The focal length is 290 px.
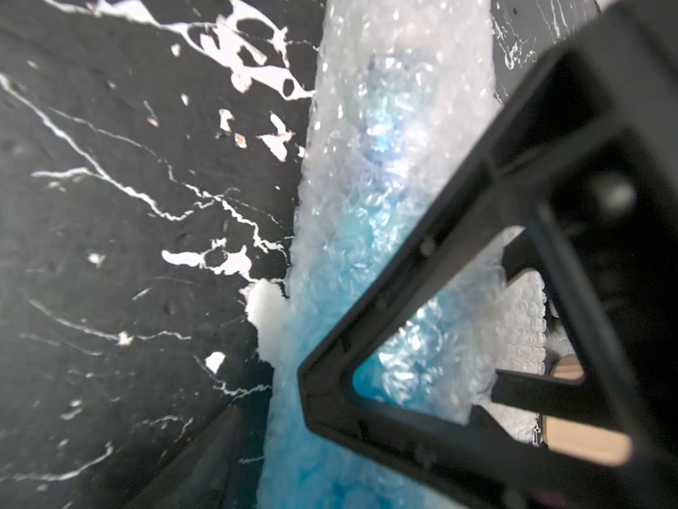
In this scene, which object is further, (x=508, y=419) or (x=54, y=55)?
(x=508, y=419)

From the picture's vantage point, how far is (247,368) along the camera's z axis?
102 mm

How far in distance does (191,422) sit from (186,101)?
0.309 ft

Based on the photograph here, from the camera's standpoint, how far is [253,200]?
0.343 ft

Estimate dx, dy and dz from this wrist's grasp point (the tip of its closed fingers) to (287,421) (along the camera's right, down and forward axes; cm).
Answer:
(-2.3, 0.1, 0.3)

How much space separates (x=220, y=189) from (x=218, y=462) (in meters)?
0.078

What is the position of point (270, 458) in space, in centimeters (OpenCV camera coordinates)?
(-2.4, 6.6, 10.0)

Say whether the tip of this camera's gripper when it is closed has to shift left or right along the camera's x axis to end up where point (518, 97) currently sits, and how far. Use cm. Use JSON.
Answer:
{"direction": "right", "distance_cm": 1.9}

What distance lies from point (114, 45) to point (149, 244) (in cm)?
5.2

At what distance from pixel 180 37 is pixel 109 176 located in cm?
4.6

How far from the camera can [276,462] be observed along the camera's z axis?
9.7 centimetres

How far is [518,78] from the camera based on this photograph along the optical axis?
9.21 inches

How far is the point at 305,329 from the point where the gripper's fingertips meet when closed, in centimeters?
3.3

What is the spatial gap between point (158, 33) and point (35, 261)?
2.69 inches

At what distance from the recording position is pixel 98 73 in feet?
0.267

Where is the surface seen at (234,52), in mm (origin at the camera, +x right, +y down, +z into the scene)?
(-35, -65, 101)

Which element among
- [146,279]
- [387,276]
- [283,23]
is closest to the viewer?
[387,276]

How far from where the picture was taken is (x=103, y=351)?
81mm

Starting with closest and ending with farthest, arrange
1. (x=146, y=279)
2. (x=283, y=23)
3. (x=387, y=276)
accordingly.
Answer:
(x=387, y=276)
(x=146, y=279)
(x=283, y=23)

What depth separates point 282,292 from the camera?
0.361 ft

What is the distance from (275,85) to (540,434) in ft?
1.113

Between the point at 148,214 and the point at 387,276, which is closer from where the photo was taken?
the point at 387,276

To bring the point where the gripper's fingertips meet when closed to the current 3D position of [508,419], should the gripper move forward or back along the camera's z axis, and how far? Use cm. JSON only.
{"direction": "forward", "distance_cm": 3.2}

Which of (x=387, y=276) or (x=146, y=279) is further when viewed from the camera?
(x=146, y=279)

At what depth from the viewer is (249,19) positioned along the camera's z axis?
0.104 m

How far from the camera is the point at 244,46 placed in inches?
4.06

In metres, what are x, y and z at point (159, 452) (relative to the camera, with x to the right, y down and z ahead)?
(-0.053, 0.055, 0.087)
